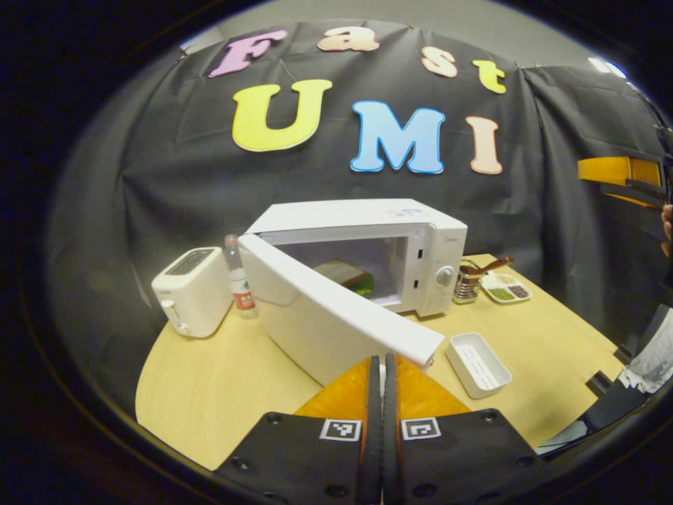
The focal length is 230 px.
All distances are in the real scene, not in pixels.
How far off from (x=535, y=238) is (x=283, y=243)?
1.137 metres

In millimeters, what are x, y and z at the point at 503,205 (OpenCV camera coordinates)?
(730, -252, 774)

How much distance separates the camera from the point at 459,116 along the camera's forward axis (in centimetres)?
65.0

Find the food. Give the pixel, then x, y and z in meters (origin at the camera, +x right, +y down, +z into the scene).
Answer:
(351, 278), at (0.037, 0.074, 0.566)

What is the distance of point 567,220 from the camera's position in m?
0.575

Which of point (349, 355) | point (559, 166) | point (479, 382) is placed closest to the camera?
point (349, 355)

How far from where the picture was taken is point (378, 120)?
2.184 feet

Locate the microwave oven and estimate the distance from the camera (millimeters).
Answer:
(382, 253), 629 millimeters

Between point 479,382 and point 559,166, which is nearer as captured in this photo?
point 479,382

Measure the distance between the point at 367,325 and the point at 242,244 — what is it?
0.836 ft

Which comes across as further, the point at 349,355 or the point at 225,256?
the point at 225,256

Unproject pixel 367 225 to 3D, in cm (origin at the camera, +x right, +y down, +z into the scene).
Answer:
(5.6, -5.7, 40.7)

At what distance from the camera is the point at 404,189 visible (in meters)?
0.782

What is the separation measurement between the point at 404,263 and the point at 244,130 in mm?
693

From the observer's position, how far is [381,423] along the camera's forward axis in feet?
0.208

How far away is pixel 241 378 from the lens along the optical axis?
356mm

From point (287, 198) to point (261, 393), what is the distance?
0.642m

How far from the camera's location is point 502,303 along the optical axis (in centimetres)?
52.5

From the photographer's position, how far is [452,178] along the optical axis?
2.507 ft
